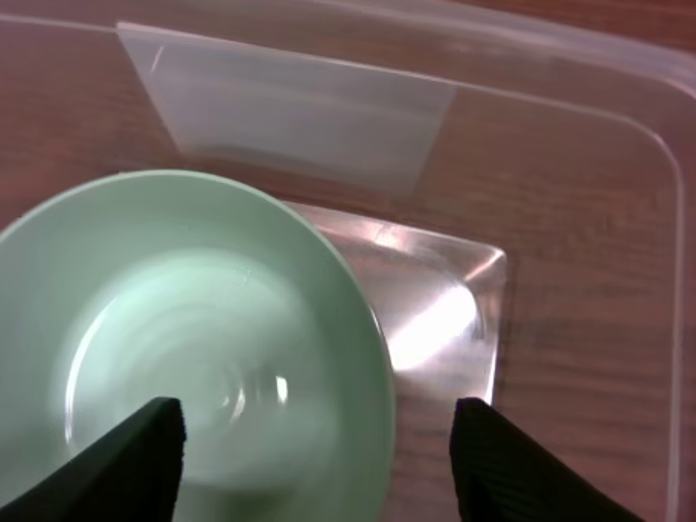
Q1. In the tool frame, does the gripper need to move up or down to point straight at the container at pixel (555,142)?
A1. up

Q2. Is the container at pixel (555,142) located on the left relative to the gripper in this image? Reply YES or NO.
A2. NO.

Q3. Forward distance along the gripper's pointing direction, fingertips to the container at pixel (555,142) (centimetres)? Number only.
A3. 12.0

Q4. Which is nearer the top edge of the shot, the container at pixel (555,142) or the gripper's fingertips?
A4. The container at pixel (555,142).

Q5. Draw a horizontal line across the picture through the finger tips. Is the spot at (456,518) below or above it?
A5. Below.

